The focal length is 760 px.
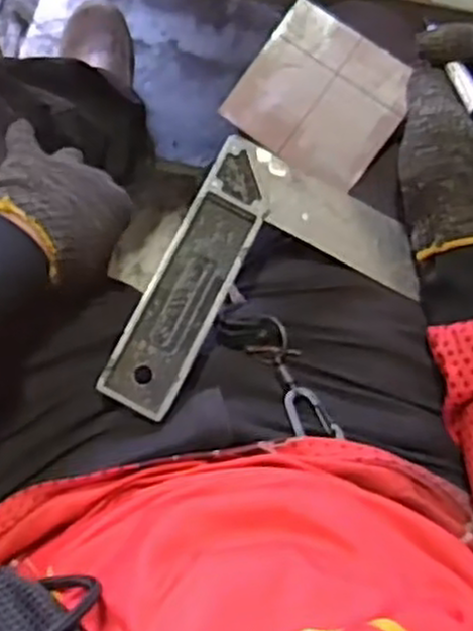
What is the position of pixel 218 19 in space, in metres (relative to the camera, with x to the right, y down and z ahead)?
(-0.026, -0.445, 1.101)

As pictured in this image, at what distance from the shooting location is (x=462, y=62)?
1.571ft

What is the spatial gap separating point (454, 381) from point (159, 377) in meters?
0.174

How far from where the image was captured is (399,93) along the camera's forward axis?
0.509 m

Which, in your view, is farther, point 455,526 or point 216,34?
point 216,34

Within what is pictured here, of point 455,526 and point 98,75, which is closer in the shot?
point 455,526

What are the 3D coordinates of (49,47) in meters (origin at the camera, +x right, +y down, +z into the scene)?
(-0.270, -0.387, 1.046)

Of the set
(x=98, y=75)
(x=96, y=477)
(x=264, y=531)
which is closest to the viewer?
(x=264, y=531)

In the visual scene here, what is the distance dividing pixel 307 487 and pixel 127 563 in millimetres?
101

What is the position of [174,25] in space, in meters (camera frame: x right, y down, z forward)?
(-0.091, -0.437, 1.101)

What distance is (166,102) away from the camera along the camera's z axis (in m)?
1.065

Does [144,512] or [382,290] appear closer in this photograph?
[144,512]

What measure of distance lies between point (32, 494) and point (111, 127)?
53.4 cm

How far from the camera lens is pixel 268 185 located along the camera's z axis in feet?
1.644

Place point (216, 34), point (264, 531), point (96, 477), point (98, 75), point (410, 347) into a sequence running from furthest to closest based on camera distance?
point (216, 34) > point (98, 75) > point (410, 347) > point (96, 477) > point (264, 531)

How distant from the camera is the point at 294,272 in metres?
0.529

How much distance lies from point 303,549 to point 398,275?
0.209 meters

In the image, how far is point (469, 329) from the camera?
0.461 metres

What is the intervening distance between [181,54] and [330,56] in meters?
0.619

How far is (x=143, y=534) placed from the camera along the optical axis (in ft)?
1.296

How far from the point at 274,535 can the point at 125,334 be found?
15.3 centimetres

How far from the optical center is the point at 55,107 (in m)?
0.757

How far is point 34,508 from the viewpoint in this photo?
455 millimetres
